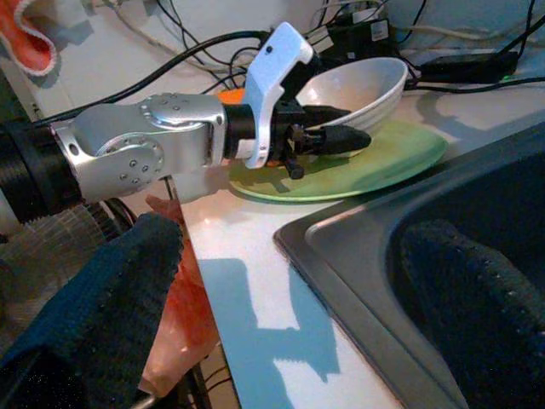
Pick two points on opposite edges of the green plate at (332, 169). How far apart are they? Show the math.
Actual size ~ 21.9 cm
Edges: (246, 194), (442, 138)
Apparent size = sqrt((442 - 246)**2 + (194 - 138)**2) = 204 px
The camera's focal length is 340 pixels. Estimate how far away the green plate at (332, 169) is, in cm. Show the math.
Depth = focal length * actual size / apparent size = 340 * 21.9 / 204 = 36.5 cm
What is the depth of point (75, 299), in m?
0.06
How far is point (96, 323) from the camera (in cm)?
6.0
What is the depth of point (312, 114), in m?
0.32
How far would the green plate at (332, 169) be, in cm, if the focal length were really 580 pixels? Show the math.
Depth = focal length * actual size / apparent size = 580 * 21.9 / 204 = 62.3 cm
